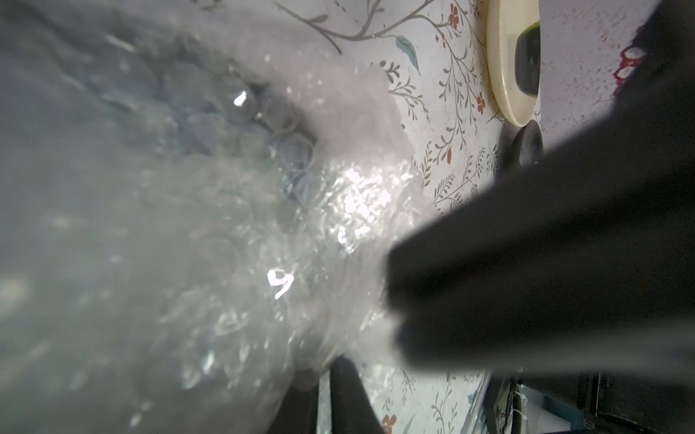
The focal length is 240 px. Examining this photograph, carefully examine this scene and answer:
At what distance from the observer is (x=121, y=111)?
2.39 inches

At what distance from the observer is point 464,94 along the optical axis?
19.6cm

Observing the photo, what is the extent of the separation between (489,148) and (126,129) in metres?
0.275

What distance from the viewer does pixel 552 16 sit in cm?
36.9

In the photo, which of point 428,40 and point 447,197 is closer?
point 428,40

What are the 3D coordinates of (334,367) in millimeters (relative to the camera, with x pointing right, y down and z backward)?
(0, 45, -77)

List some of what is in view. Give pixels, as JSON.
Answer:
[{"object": "bubble wrap", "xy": [263, 225]}]

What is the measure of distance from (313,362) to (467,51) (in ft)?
0.770

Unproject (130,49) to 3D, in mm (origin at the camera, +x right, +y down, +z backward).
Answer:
(-51, -39, -60)

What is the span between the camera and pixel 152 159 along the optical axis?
65 millimetres

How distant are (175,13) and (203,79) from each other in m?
0.015

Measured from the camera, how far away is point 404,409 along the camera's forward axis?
0.158 metres

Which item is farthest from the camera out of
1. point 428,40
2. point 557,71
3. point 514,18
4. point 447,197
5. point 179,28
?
point 557,71

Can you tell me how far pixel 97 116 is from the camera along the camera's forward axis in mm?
58

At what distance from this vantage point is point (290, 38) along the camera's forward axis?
0.088 metres

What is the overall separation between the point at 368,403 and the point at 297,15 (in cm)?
12.1

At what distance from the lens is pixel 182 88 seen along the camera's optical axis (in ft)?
0.222

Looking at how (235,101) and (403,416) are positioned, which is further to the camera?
(403,416)
